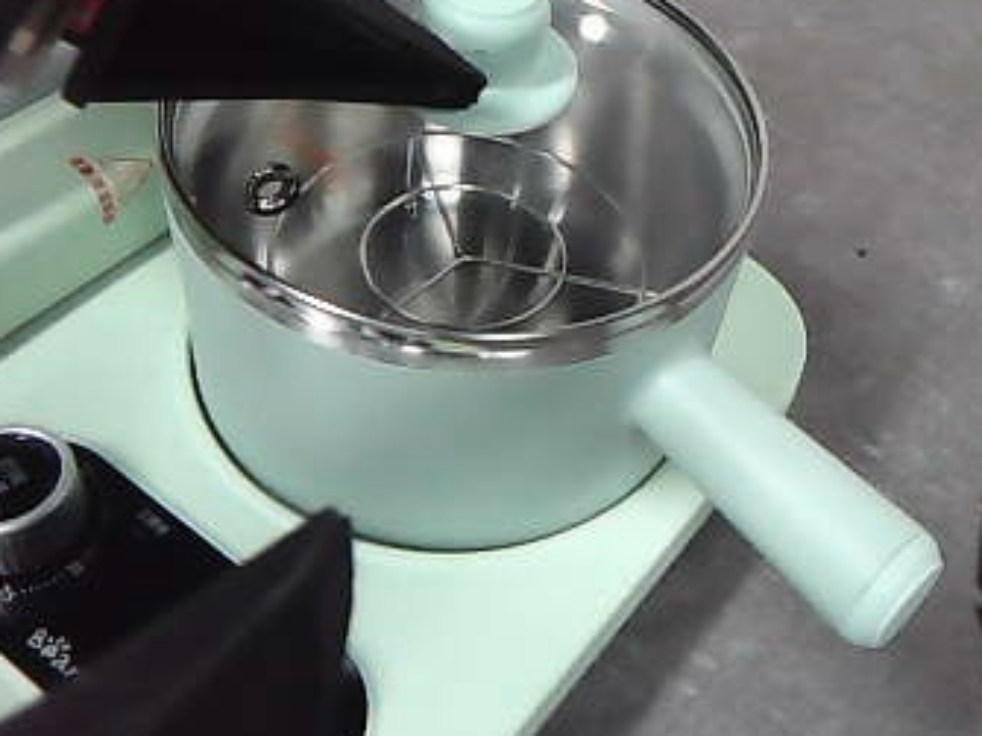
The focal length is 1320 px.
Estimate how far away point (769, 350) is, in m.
0.42
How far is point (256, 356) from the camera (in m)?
0.32
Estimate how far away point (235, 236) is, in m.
0.34
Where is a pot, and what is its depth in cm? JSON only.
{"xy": [455, 353], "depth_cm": 29.5}
